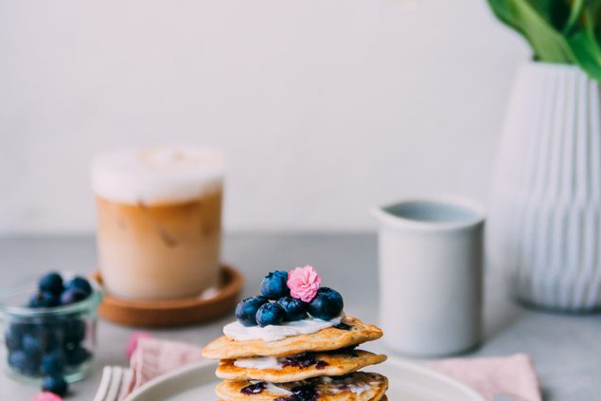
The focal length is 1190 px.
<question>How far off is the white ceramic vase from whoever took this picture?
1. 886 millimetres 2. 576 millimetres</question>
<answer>1.</answer>
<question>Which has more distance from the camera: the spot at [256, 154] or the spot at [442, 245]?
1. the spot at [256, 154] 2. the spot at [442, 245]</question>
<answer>1.</answer>
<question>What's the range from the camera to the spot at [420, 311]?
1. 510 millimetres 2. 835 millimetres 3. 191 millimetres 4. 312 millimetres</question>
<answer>2.</answer>
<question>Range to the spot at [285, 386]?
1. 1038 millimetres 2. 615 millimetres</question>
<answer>2.</answer>
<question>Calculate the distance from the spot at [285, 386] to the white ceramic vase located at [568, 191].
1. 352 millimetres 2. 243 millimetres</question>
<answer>1.</answer>
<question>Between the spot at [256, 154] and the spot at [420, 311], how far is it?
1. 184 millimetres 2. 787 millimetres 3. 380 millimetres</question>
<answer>3.</answer>
